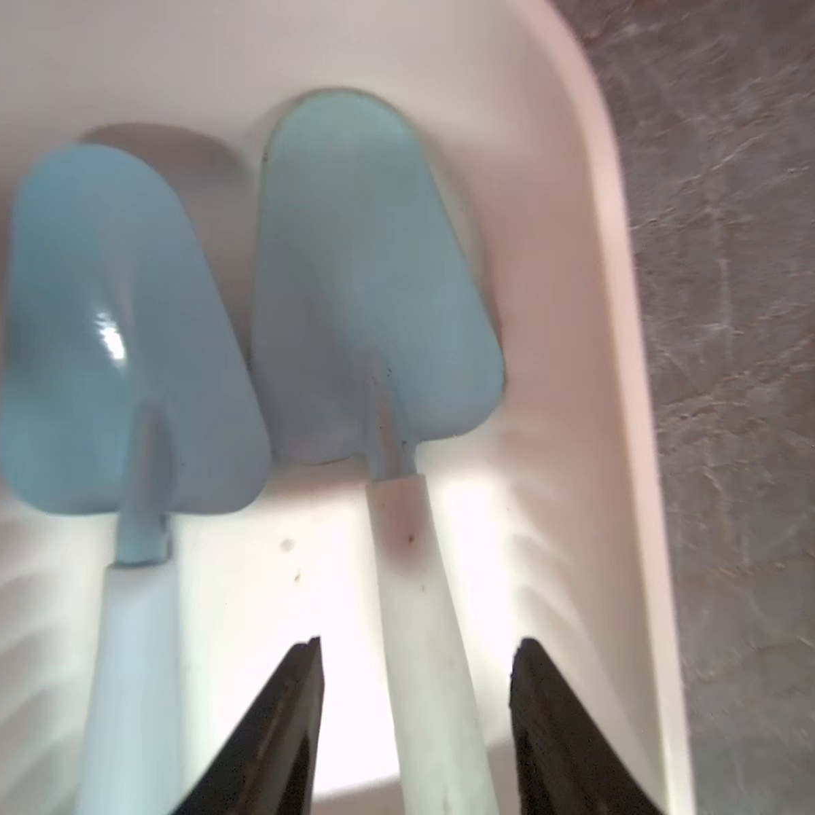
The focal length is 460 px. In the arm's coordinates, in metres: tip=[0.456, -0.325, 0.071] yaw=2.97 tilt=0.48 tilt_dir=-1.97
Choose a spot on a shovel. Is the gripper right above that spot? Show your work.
Shovel: at (131, 428)
Spot straight below the gripper: (401, 600)
Offset right in the image ≈ -0.075 m
Offset up in the image ≈ 0.044 m
Image right, in the arm's axes = (cos(yaw), sin(yaw)) = (cos(2.97), sin(2.97)) = (-0.985, 0.171)
Image up, in the arm's axes = (-sin(yaw), cos(yaw)) = (-0.171, -0.985)
Move = offset right * image right + offset up * image up = -0.075 * (-0.985, 0.171) + 0.044 * (-0.171, -0.985) = (0.066, -0.056) m
Target = tip + move = (0.456, -0.325) + (0.066, -0.056) = (0.522, -0.381) m
Length of the move = sqrt(0.066^2 + (-0.056)^2) = 0.087 m
Lined up (within 0.02 m)? 0.087 >= 0.02, so no
